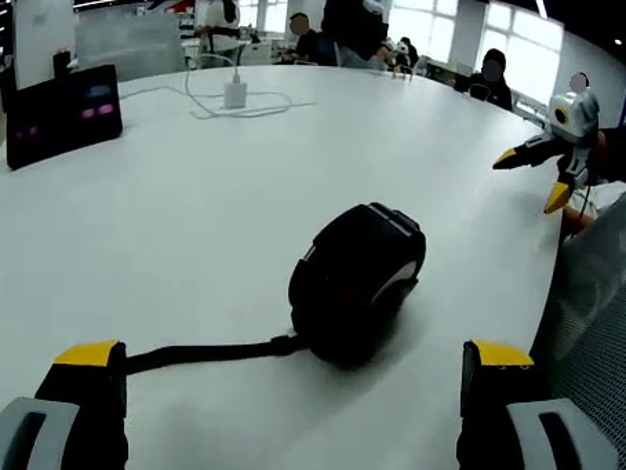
Seen from the camera, the surface at [164, 268] lies at a depth of 214mm.
Comparing the surface at [257, 142] and the surface at [414, 36], the smaller distance from the camera belongs to the surface at [257, 142].
Of the surface at [171, 438] and the surface at [244, 201], the camera is farther from the surface at [244, 201].
Between the surface at [414, 36] and the surface at [403, 93], the distance is 5635mm.
Taking depth into account, the surface at [164, 268] and the surface at [257, 142] are 271mm apart.
The surface at [384, 222] and the surface at [244, 201] sit about 188mm from each other.
